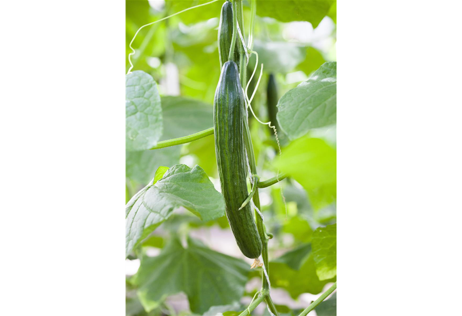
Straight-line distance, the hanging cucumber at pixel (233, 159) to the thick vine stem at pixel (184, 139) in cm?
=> They're about 15.6 centimetres apart.
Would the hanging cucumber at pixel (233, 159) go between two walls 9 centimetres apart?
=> Yes.
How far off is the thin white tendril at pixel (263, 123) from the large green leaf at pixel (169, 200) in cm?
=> About 20.3 centimetres apart.
